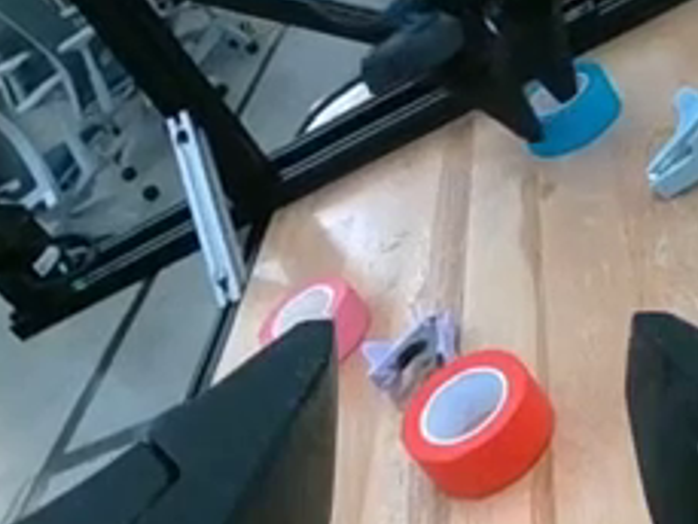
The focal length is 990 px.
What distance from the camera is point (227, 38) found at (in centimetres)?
484.9

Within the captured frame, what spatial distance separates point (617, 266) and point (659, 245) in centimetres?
2.2

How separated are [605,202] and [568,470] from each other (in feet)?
0.58

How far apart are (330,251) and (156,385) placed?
6.922 ft

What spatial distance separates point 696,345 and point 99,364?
307.9 cm

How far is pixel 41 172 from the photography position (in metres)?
3.63

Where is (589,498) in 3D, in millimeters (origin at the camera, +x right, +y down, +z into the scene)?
(90, 88, 373)

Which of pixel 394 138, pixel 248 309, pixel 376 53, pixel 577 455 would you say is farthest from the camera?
pixel 394 138

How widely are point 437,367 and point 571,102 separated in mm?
200

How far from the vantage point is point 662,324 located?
10.3 cm

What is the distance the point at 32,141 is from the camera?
365.4 cm

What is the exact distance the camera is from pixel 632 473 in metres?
0.37

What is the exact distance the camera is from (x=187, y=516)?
0.07m

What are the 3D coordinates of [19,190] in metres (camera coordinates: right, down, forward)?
(-1.207, -0.268, 3.674)

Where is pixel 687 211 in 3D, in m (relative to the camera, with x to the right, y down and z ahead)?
(0.163, -0.024, 0.470)

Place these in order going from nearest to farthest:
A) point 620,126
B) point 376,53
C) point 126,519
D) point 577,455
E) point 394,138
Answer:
1. point 126,519
2. point 577,455
3. point 376,53
4. point 620,126
5. point 394,138

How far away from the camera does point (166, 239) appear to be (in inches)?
33.02

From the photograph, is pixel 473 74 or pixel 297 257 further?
pixel 297 257

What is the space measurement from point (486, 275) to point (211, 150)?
29.7 centimetres

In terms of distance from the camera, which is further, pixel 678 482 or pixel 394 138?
pixel 394 138

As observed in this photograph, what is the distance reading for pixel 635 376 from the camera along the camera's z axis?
0.339ft

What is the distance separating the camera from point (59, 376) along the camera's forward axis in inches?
124.77

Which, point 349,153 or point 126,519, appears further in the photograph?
point 349,153
